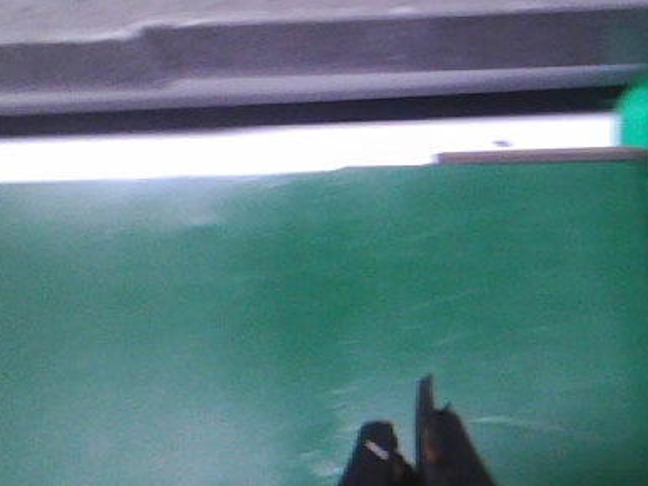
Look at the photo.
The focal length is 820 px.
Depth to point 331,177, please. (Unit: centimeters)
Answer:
The image puts point 331,177 at a depth of 29.9 centimeters.
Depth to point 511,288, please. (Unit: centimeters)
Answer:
The image puts point 511,288 at a depth of 27.6 centimeters.
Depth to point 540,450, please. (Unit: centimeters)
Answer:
The image puts point 540,450 at a depth of 25.8 centimeters.
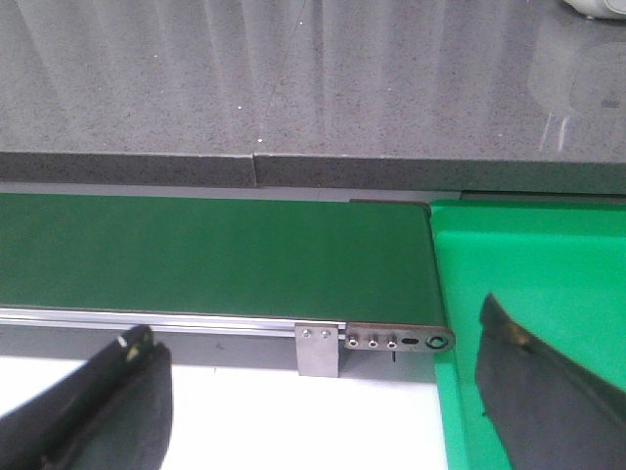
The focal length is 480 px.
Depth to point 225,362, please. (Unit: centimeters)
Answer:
The image puts point 225,362 at a depth of 42.3 centimeters.
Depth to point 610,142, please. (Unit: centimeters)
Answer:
The image puts point 610,142 at a depth of 50.3 centimeters.
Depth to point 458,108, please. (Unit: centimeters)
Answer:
The image puts point 458,108 at a depth of 57.3 centimeters.
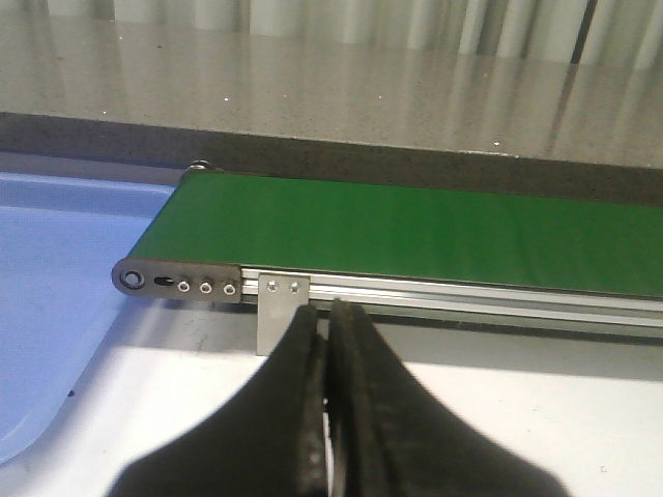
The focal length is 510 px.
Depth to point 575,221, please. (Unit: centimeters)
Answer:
The image puts point 575,221 at a depth of 42.4 centimeters.
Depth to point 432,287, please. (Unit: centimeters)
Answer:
The image puts point 432,287 at a depth of 33.3 centimeters.
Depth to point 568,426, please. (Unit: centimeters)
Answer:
The image puts point 568,426 at a depth of 32.5 centimeters.
